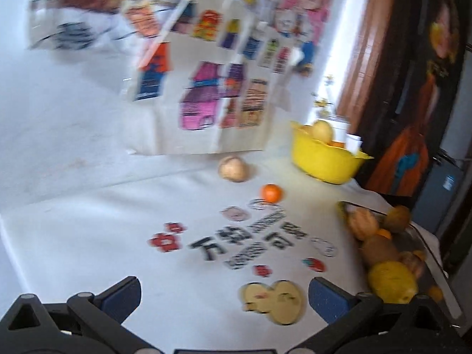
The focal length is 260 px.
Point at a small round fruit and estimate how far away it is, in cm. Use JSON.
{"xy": [272, 192], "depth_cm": 41.9}
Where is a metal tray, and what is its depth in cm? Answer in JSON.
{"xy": [410, 240], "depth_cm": 43.5}
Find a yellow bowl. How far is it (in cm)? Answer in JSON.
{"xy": [335, 165], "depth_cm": 55.2}
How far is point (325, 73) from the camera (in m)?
0.627
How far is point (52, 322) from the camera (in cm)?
6.7
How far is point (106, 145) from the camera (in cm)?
30.5
